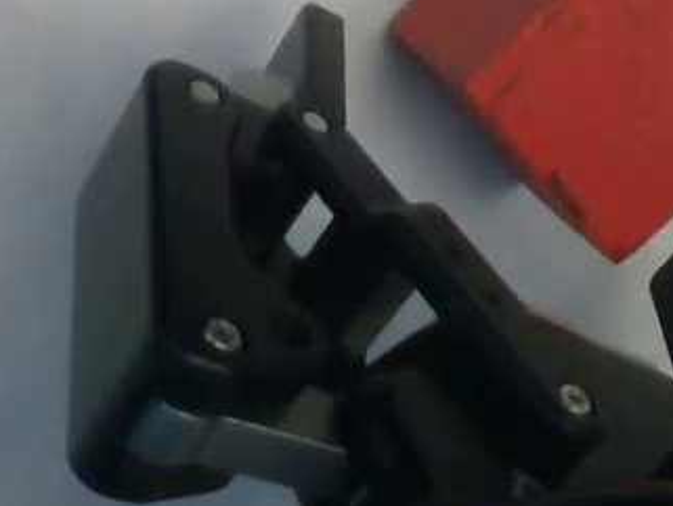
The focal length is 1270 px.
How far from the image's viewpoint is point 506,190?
0.906ft

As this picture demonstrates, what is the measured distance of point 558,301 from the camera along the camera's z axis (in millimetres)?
290

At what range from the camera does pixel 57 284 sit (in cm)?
25.9

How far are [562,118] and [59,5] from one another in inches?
3.73

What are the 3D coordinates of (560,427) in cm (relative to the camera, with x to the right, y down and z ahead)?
(2.5, 2.0, 14.2)

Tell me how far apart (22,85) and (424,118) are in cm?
8.1

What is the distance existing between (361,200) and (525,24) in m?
0.059

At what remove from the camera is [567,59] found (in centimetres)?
21.8

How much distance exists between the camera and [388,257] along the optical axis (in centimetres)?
17.0

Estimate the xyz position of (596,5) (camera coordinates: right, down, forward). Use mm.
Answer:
(43, -41, 216)

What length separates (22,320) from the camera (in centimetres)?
26.0

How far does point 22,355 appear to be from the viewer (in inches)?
10.35

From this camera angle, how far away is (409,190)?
270 millimetres

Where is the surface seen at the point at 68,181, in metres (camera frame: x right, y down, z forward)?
(-0.053, -0.014, 0.252)

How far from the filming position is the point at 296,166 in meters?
0.184

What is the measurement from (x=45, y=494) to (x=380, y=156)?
0.103 m

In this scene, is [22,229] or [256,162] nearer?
[256,162]

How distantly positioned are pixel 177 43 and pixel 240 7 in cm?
1.4
